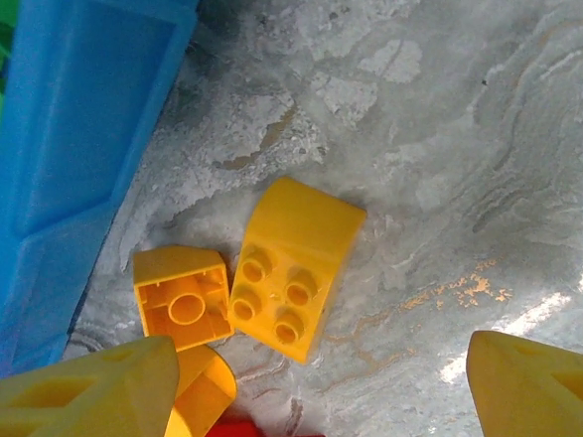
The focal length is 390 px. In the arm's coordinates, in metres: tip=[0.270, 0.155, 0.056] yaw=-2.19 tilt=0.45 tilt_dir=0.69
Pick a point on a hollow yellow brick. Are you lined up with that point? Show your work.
Hollow yellow brick: at (182, 296)
Spot straight below the gripper: (376, 274)
Error right in the image: about -0.070 m
Error up in the image: about -0.016 m
Image right, in the arm's axes = (cos(yaw), sin(yaw)) = (cos(-2.19), sin(-2.19)) = (-0.580, -0.814)
Image up, in the arm's axes = (-sin(yaw), cos(yaw)) = (0.814, -0.580)
Move = error right * image right + error up * image up = -0.070 * (-0.580, -0.814) + (-0.016) * (0.814, -0.580) = (0.028, 0.066) m
Goal = tip + move = (0.270, 0.155) + (0.028, 0.066) = (0.298, 0.221) m
Distance to move = sqrt(0.028^2 + 0.066^2) = 0.072 m
Lined up (within 0.02 m)? 0.072 >= 0.02, so no
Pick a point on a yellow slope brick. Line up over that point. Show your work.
Yellow slope brick: at (293, 266)
Spot straight below the gripper: (376, 274)
Error right in the image: about -0.021 m
Error up in the image: about 0.007 m
Image right, in the arm's axes = (cos(yaw), sin(yaw)) = (cos(-2.19), sin(-2.19)) = (-0.580, -0.814)
Image up, in the arm's axes = (-sin(yaw), cos(yaw)) = (0.814, -0.580)
Move = error right * image right + error up * image up = -0.021 * (-0.580, -0.814) + 0.007 * (0.814, -0.580) = (0.018, 0.013) m
Goal = tip + move = (0.270, 0.155) + (0.018, 0.013) = (0.288, 0.168) m
Distance to move = sqrt(0.018^2 + 0.013^2) = 0.022 m
Lined up to begin with (within 0.02 m)? 0.022 >= 0.02, so no
